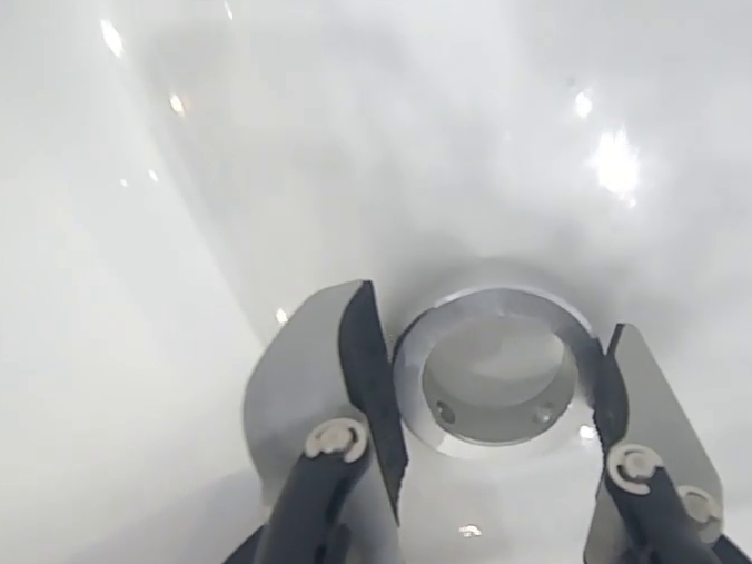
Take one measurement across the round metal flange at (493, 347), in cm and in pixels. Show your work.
Physical size ~ 4.2 cm
Opposite edges: (482, 288), (513, 448)
Apparent size = sqrt((513 - 482)**2 + (448 - 288)**2) = 163 px
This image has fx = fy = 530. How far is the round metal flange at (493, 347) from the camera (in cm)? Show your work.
Distance = focal length * physical size / apparent size = 530 * 4.2 / 163 = 13.7 cm
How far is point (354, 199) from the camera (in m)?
0.12
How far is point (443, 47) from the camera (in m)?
0.10
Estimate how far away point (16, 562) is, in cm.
16.6
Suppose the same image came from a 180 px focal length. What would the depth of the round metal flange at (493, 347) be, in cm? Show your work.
Distance = focal length * physical size / apparent size = 180 * 4.2 / 163 = 4.6 cm
